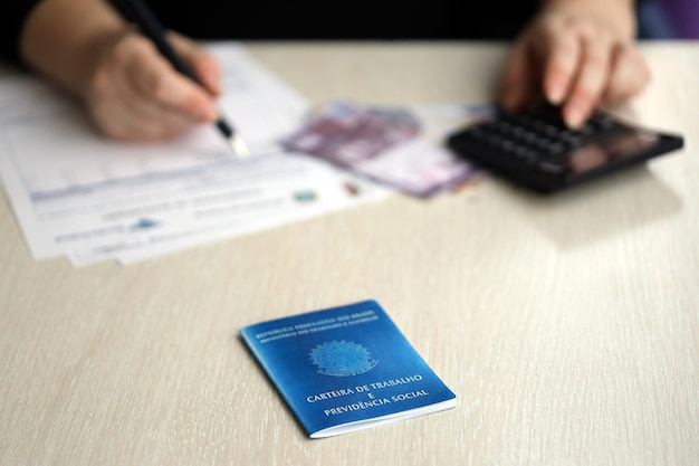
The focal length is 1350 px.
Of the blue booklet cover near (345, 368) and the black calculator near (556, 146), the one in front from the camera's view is the blue booklet cover.
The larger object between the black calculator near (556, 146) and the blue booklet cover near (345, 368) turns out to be the black calculator.
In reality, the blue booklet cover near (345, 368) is 8.8 centimetres wide.
